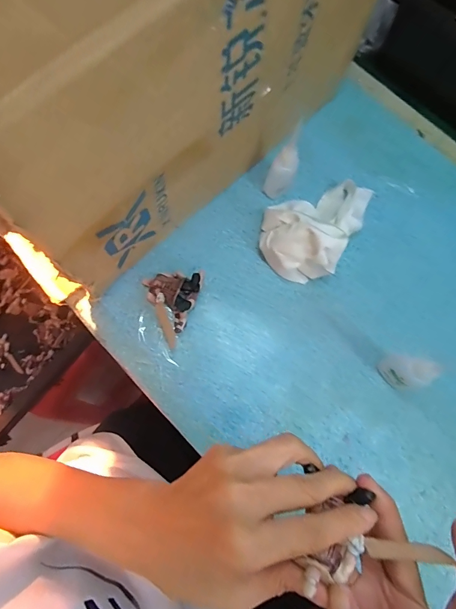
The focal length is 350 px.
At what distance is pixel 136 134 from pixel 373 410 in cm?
31.0

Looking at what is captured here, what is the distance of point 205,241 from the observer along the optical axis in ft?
1.221

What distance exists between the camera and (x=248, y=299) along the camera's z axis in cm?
35.9

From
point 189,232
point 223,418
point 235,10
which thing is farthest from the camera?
point 189,232

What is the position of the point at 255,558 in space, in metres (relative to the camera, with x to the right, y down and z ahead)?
(0.013, 0.119, 0.167)

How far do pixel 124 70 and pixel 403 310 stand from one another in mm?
326

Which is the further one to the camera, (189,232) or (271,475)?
(189,232)

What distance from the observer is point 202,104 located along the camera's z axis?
23.6 centimetres

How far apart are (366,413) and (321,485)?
0.161 metres

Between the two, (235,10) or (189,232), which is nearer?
(235,10)

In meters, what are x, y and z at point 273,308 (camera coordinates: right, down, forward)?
(0.045, 0.004, 0.358)

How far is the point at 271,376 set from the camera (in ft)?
1.131

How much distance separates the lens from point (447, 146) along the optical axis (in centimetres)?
41.1

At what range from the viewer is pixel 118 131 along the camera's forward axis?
0.195 metres

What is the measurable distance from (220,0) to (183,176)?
128 millimetres

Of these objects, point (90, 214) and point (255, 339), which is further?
point (255, 339)

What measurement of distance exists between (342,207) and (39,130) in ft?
0.990

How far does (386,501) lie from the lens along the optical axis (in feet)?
0.679

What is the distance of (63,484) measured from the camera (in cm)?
25.6

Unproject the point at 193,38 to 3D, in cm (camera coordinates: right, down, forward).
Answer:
(-1.9, -14.2, 18.9)

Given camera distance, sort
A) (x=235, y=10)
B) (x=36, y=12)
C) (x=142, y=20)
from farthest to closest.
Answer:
(x=235, y=10) > (x=142, y=20) > (x=36, y=12)

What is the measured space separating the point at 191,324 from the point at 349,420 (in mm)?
176

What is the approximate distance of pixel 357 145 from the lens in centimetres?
40.8
